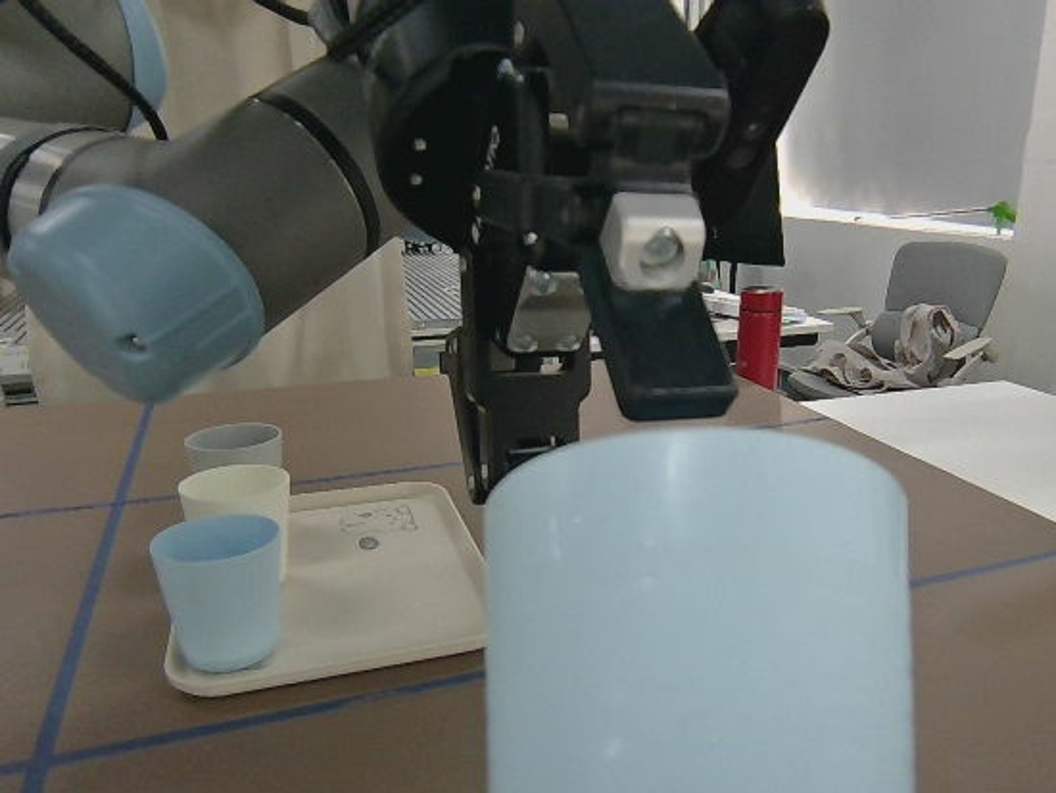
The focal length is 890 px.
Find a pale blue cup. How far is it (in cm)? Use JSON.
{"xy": [219, 561], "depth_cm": 53.0}
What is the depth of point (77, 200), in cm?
32.1
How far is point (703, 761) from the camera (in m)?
0.118
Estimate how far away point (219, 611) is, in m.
0.544
